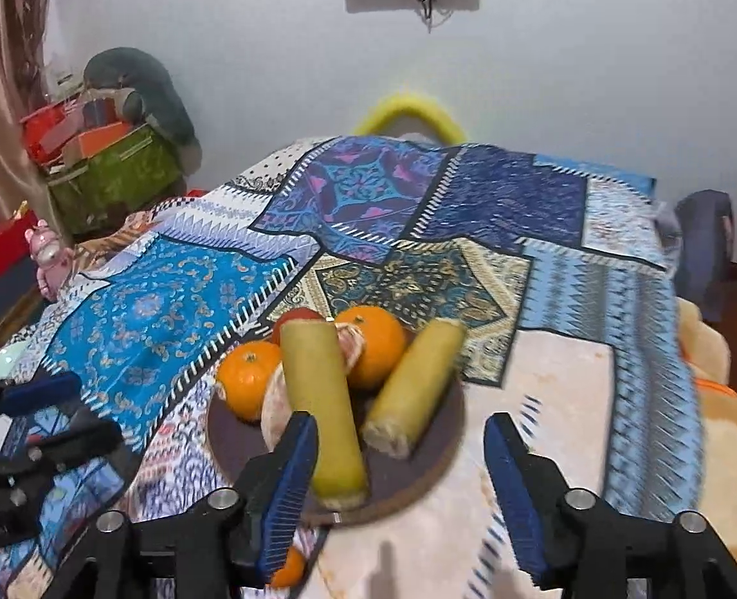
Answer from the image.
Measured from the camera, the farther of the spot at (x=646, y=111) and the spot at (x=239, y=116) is the spot at (x=239, y=116).
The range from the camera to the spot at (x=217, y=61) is one hundred twenty-one centimetres.
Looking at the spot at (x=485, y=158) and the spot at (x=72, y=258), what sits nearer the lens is the spot at (x=485, y=158).
